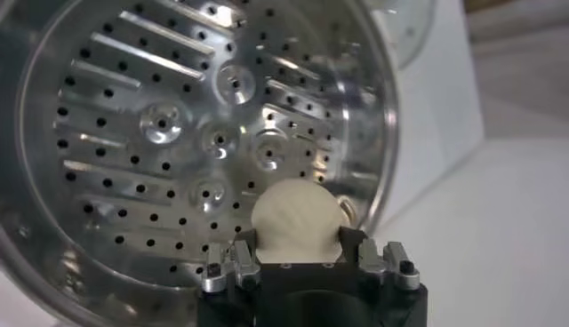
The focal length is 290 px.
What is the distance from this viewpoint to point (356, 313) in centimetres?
12.8

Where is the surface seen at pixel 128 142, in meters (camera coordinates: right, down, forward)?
(-0.127, -0.021, 0.234)

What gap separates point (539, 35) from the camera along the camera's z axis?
37.24 inches

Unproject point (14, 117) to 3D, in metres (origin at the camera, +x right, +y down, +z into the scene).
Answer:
(-0.181, -0.034, 0.193)

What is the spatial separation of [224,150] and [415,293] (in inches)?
7.52

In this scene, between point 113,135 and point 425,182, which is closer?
point 113,135

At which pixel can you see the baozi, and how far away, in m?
[296, 220], 0.228 m

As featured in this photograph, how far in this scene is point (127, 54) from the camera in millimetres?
224

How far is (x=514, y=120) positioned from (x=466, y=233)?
0.417 meters

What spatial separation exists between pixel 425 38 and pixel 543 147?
34.4 cm

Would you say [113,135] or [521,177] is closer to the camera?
[113,135]

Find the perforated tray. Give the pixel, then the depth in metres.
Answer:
(170,142), 0.248 metres

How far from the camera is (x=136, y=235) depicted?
9.84 inches

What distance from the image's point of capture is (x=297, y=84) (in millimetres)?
295

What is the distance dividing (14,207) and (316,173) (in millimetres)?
247

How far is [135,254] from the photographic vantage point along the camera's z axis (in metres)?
0.252

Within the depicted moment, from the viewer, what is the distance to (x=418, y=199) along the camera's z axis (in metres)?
0.627

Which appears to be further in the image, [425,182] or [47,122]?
[425,182]

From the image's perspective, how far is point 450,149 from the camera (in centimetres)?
64.8
